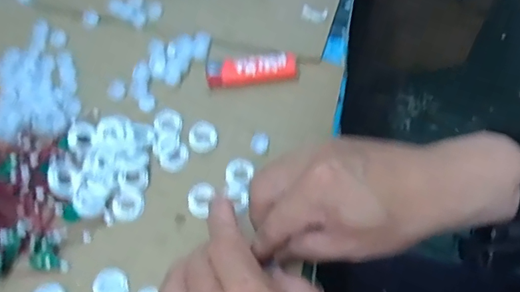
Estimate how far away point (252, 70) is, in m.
0.43
